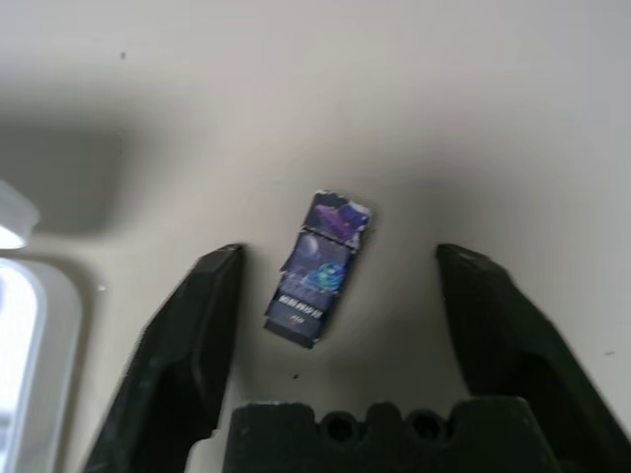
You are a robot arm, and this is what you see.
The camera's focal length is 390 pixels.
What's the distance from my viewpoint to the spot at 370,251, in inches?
4.8 inches from the camera.
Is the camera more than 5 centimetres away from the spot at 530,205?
Yes.
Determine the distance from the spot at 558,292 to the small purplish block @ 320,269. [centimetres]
About 7.6 centimetres, straight-line.
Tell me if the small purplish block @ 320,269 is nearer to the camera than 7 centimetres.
No.
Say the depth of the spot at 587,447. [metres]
0.064 metres or so.
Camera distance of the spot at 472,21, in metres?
I'd say 0.136 metres.
